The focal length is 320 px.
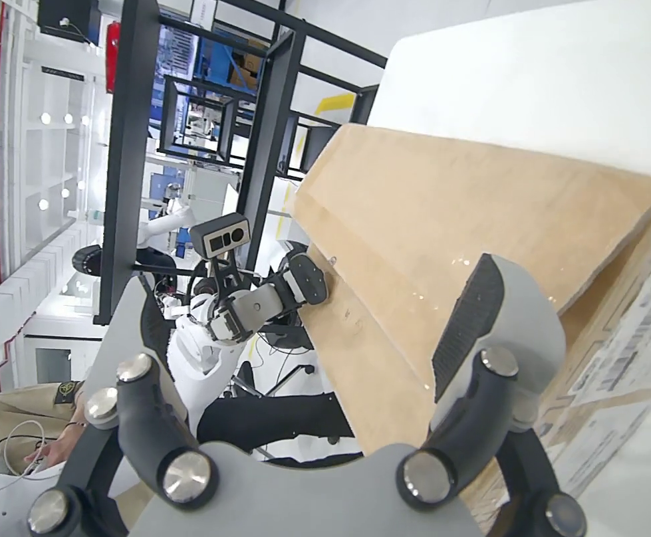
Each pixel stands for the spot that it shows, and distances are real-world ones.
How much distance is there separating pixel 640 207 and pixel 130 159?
86.8 cm

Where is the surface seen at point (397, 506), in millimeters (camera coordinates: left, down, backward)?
(-13, 44, -61)

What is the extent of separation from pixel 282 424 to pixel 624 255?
1021 millimetres

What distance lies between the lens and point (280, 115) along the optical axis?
0.729m

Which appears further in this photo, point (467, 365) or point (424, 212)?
point (424, 212)

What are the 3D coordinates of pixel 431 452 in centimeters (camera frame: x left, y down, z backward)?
(-2.0, 3.6, -6.4)

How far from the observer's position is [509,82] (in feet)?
1.134

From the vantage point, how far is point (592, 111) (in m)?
0.265

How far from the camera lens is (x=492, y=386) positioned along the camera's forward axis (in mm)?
71

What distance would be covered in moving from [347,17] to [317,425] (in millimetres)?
2489

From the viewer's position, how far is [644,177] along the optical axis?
0.112 metres

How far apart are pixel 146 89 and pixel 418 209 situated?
877 millimetres

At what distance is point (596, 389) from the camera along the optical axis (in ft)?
0.538

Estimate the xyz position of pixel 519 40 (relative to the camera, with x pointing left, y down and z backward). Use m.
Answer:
(-0.219, -0.254, -0.337)

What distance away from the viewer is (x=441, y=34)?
45.6 centimetres

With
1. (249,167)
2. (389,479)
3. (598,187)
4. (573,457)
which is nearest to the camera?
(389,479)

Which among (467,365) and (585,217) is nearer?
(467,365)

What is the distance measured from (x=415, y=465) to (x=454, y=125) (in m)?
0.452

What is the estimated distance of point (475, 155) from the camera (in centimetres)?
18.7

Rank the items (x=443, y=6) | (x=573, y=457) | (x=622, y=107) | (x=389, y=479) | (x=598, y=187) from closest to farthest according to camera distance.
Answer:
(x=389, y=479)
(x=598, y=187)
(x=573, y=457)
(x=622, y=107)
(x=443, y=6)

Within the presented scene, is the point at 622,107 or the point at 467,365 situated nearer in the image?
the point at 467,365

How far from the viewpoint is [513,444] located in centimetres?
8.0

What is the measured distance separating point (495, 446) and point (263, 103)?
3.568ft
